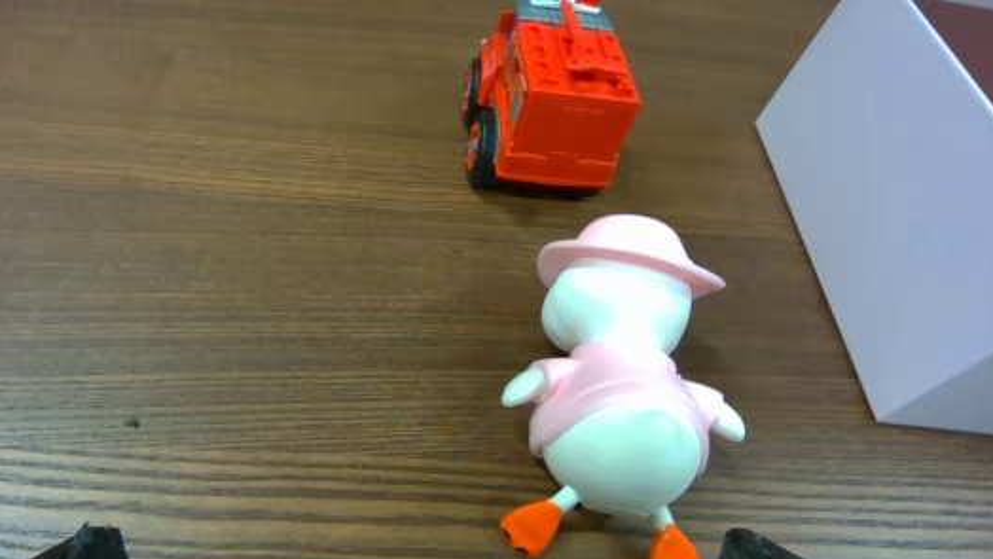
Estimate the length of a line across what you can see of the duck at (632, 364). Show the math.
Physical size ≈ 10.3 cm
Endpoints: (603, 512), (662, 222)
Size in the image = √((662 - 603)² + (512 - 222)²) = 296 px
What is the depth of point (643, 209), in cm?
30.0
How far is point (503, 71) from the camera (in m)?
0.268
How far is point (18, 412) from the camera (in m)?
0.201
